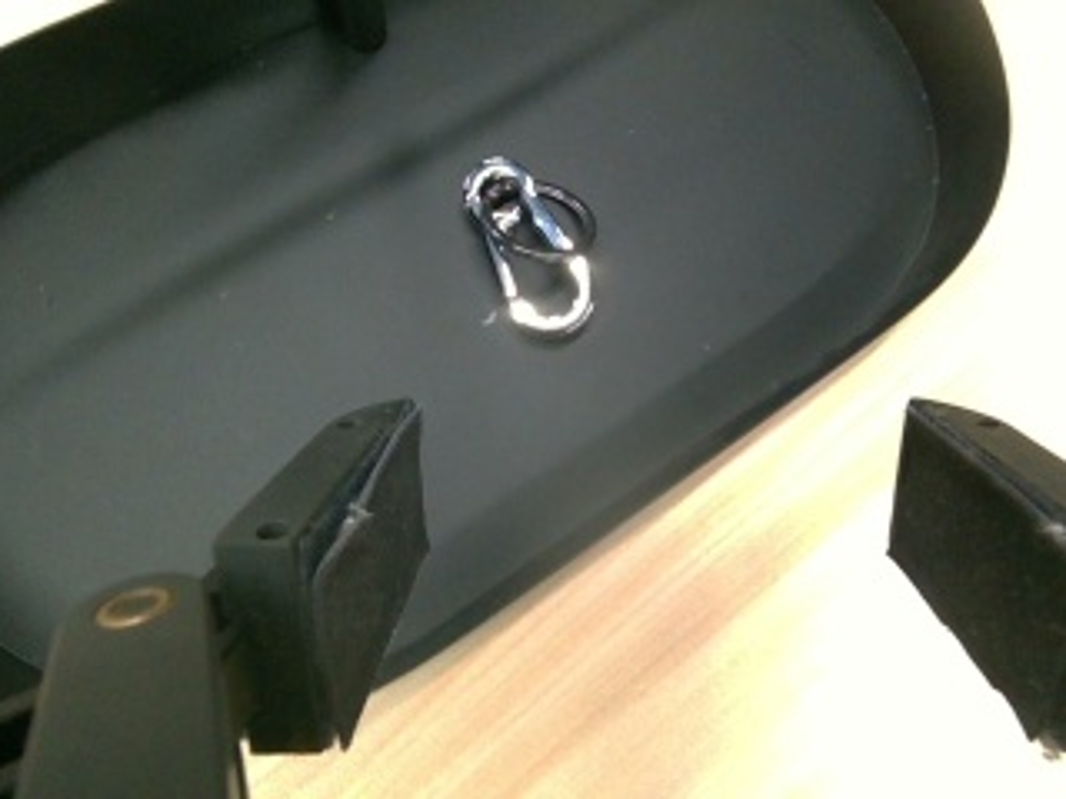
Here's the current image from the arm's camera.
- Length of the silver carabiner?
(a) 1 centimeter
(b) 2 centimeters
(c) 5 centimeters
- c
- open gripper how much for the silver carabiner?
(a) 6 centimeters
(b) 3 centimeters
- b
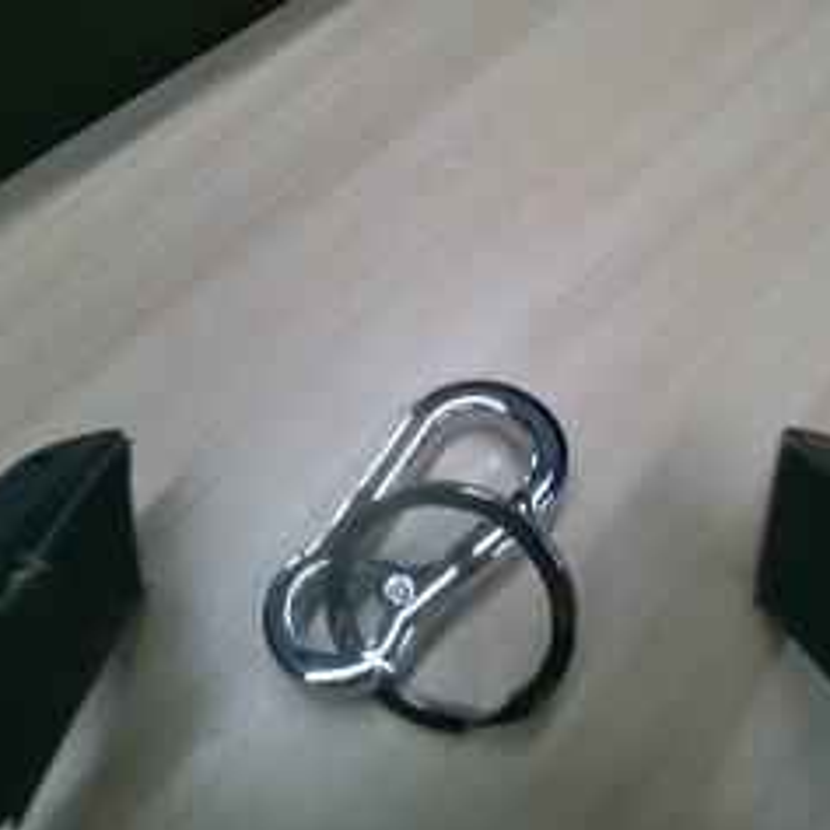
- open gripper how much for the shiny metal carabiner clip?
(a) 32 centimeters
(b) 7 centimeters
(c) 4 centimeters
(d) 16 centimeters
- c
